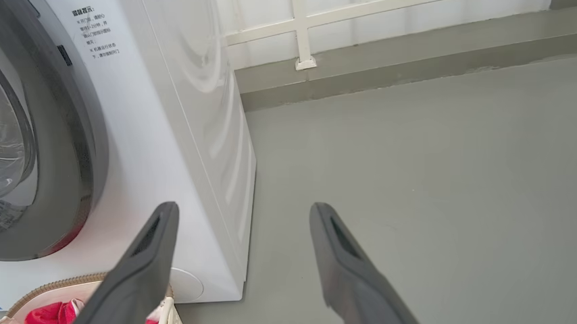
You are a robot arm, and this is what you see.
Operator: nearer the camera? the spot at (543, 50) or the spot at (231, 118)
Robot: spot at (231, 118)
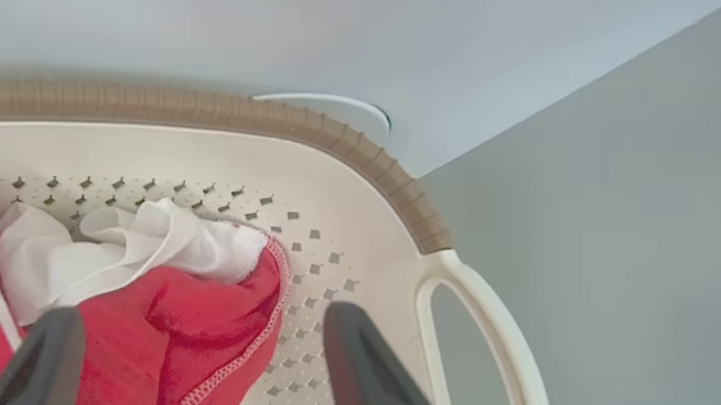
Operator: nearer the camera? the spot at (244, 104) or the spot at (238, 230)
Robot: spot at (244, 104)
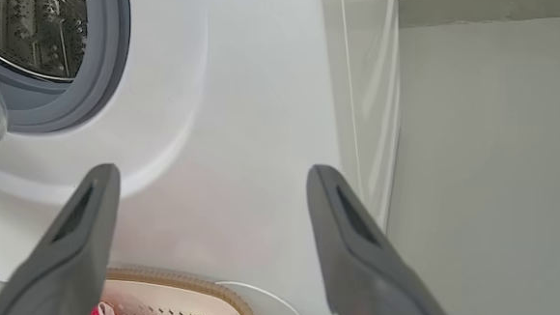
Operator: nearer the camera? the spot at (527, 275) or the basket at pixel (199, 290)
Robot: basket at pixel (199, 290)
